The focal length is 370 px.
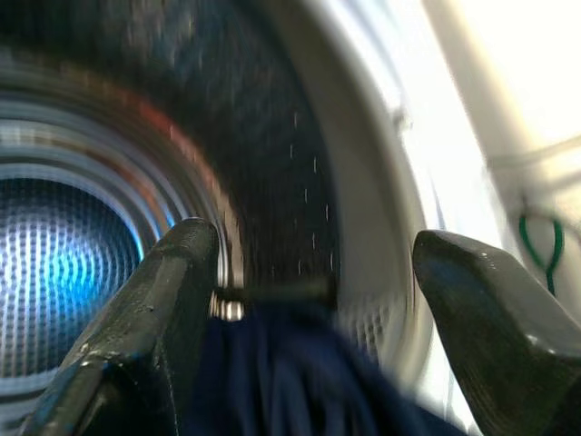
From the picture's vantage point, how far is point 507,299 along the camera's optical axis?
0.064 meters

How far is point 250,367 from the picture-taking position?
0.616 feet

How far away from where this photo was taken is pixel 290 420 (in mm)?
159

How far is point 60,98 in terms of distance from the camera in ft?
1.710

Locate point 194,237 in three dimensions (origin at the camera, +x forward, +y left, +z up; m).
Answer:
(0.084, 0.022, -0.005)

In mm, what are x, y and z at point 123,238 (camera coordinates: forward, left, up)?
(631, 289, -41)

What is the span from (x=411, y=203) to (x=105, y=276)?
532mm

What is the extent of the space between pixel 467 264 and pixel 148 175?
0.611 meters

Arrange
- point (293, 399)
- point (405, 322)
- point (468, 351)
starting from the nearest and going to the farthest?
point (468, 351) < point (293, 399) < point (405, 322)

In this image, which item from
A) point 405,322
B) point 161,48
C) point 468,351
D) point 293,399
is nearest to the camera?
point 468,351

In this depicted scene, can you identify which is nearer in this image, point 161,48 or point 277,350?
point 277,350

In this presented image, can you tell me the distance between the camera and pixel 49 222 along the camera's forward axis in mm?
578

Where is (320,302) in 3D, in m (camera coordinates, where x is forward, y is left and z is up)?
(0.412, -0.032, -0.098)

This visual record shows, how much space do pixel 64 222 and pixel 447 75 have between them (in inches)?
22.91

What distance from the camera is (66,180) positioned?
595mm

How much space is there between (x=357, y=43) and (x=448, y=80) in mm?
114

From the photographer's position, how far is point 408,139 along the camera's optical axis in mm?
273

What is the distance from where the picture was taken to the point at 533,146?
1.126 ft

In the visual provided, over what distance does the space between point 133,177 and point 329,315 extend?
0.419 m

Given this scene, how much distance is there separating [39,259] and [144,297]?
0.617 metres

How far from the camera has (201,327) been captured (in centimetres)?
7.5

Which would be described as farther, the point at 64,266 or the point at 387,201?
the point at 64,266

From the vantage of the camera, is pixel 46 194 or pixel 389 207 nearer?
pixel 389 207
